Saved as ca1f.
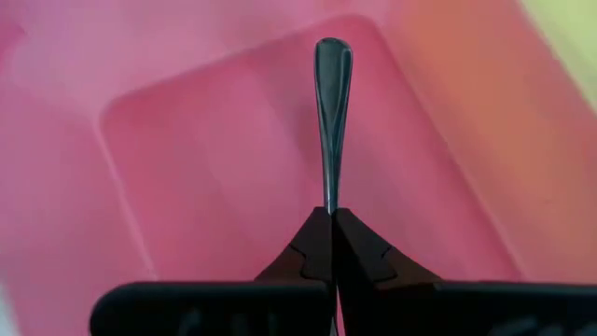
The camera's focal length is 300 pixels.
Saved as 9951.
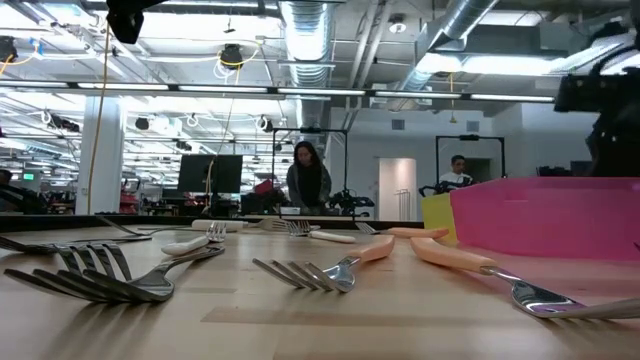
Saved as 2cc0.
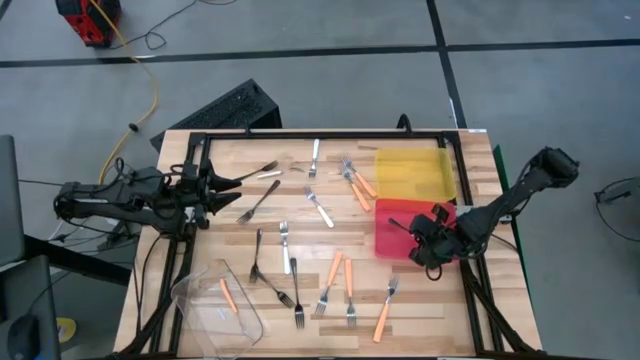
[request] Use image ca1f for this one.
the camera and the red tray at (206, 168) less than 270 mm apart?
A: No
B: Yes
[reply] B
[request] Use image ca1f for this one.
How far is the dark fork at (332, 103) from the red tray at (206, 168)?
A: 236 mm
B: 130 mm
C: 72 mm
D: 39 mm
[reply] C
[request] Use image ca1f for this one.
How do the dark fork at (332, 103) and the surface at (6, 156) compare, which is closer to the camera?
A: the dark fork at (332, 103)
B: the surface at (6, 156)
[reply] A
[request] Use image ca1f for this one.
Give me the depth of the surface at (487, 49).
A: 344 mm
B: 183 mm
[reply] B
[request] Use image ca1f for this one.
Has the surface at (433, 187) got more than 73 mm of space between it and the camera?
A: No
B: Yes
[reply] B
